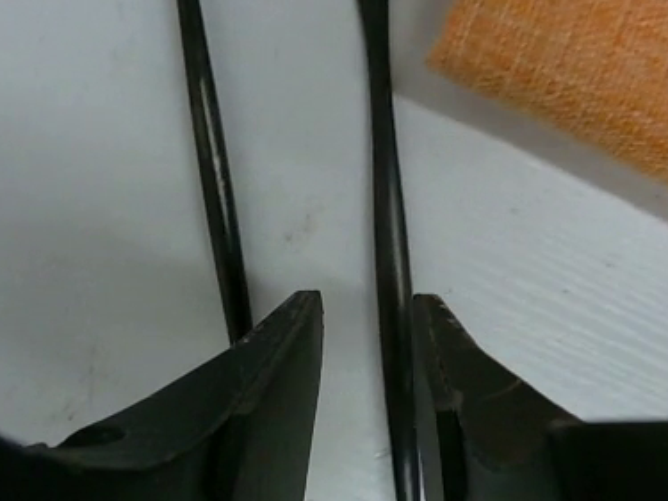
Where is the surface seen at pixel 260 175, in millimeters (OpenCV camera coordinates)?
(-18, -19, 180)

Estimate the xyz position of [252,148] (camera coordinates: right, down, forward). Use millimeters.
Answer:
(-20, -26, 179)

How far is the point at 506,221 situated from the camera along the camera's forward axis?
6.99 inches

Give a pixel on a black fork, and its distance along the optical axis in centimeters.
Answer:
(195,43), 17.4 centimeters

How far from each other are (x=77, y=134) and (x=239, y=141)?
1.61 inches

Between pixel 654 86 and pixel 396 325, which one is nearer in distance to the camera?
pixel 654 86

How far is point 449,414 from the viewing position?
0.083 metres

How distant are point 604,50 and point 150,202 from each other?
11.5 centimetres

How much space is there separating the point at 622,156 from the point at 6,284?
156 mm

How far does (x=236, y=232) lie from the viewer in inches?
7.08

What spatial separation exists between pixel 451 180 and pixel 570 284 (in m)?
0.042

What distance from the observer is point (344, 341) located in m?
0.183

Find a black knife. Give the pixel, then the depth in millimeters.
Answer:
(378, 61), 174 millimeters

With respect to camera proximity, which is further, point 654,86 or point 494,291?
point 494,291

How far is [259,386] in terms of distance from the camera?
94mm

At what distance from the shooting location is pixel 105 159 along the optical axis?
0.597 ft

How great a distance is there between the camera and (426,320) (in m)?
0.125

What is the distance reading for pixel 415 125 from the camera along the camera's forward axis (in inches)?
6.94

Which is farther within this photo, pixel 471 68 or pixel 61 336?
pixel 61 336
